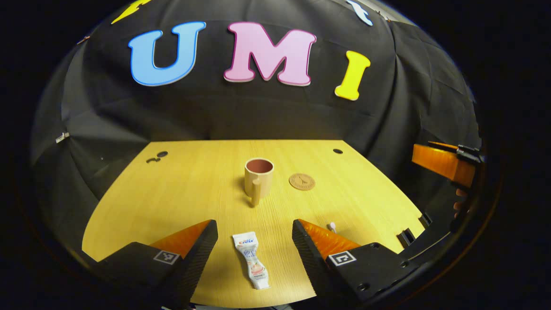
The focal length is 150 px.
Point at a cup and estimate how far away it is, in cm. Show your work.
Position in the image: (259, 175)
Opposite edges: (244, 181), (271, 181)
Size in pixels = 271 - 244 = 27 px
Real size ~ 6.9 cm
Depth = focal length * real size / size in pixels = 150 * 6.9 / 27 = 38.3 cm
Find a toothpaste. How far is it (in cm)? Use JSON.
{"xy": [251, 259], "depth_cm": 22.8}
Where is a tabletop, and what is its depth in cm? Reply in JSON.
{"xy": [181, 189], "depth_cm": 42.1}
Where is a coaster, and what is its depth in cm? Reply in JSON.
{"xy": [301, 181], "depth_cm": 49.2}
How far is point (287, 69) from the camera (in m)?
0.515
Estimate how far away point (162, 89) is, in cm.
48.7
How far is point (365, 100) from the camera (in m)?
0.635
